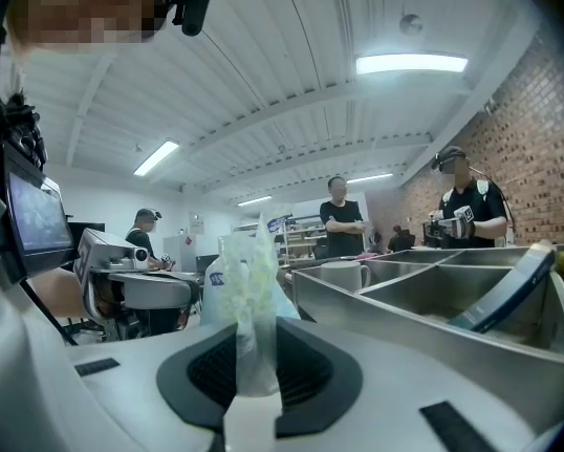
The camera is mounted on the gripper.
Input: what depth is the spot at pixel x=343, y=297 at
A rough figure will do.
Output: approximately 0.2 meters
Input: How far into the scene is the spot at pixel x=307, y=109, counting from the camera? A rough figure will do.
Output: approximately 1.5 meters
Input: Estimate, in the real 3D scene, the distance from the spot at pixel x=343, y=297 to the spot at pixel x=233, y=214. A rough figure will do.
Output: approximately 4.1 meters
